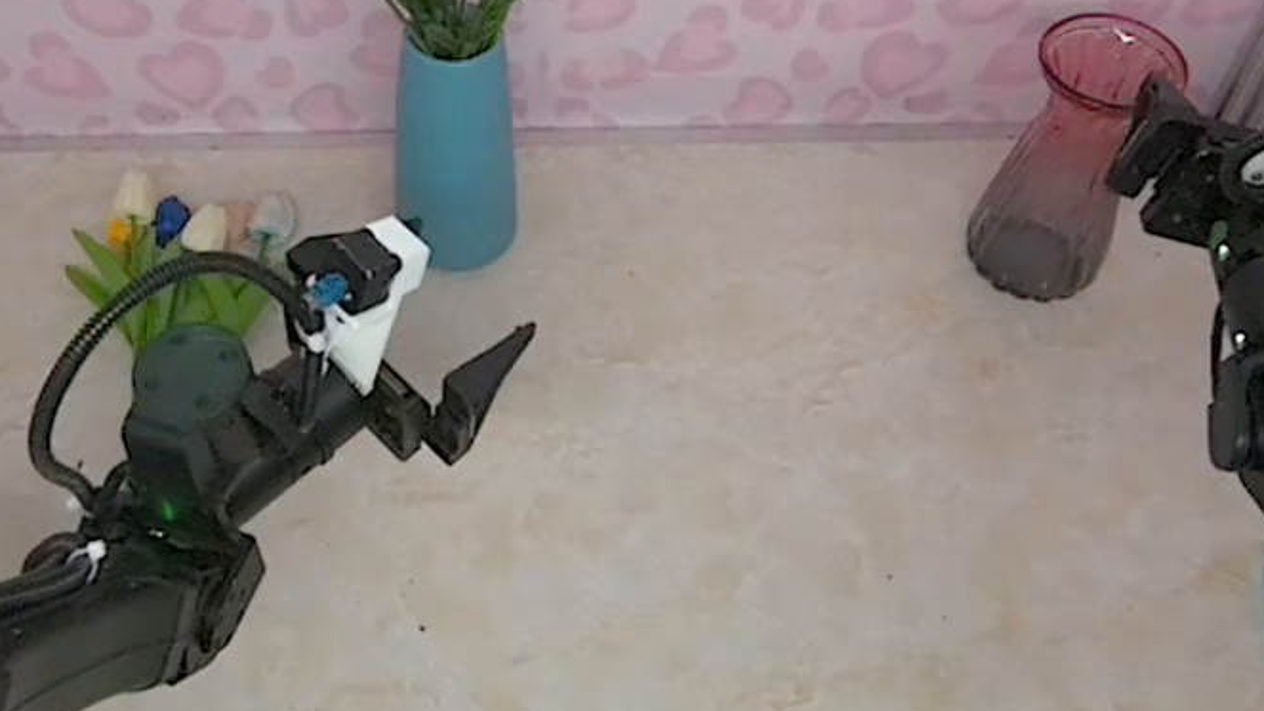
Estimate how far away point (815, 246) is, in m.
1.161
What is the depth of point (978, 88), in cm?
123.0
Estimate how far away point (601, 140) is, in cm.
125.5
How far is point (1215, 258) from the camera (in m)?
0.757
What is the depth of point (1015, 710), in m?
0.920
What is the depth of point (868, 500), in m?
1.013
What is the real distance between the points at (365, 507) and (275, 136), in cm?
39.1
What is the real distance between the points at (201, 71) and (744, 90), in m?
0.467
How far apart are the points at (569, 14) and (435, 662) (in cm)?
53.2
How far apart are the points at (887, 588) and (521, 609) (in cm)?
24.9
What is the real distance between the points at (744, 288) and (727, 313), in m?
0.030
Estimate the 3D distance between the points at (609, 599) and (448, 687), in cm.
12.5
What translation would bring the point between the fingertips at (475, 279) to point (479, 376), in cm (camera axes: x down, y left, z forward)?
5.1, -0.2, -6.5
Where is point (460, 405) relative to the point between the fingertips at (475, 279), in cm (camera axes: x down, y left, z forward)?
6.5, 0.8, -7.5
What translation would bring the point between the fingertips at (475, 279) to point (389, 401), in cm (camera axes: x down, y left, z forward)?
6.3, 4.5, -7.9
